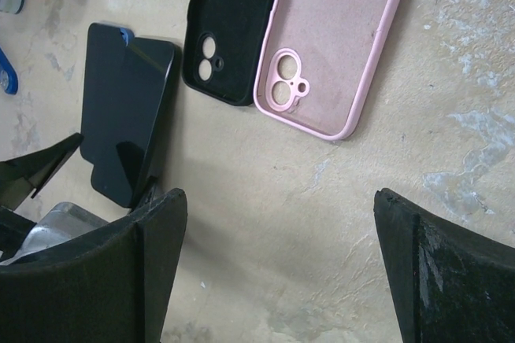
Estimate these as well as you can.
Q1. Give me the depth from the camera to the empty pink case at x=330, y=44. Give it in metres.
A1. 0.212 metres

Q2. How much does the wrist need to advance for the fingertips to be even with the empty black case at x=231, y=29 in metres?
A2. 0.149 metres

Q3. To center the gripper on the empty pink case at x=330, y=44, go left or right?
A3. right

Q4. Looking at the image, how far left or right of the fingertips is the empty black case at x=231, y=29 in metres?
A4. left: 0.037 metres

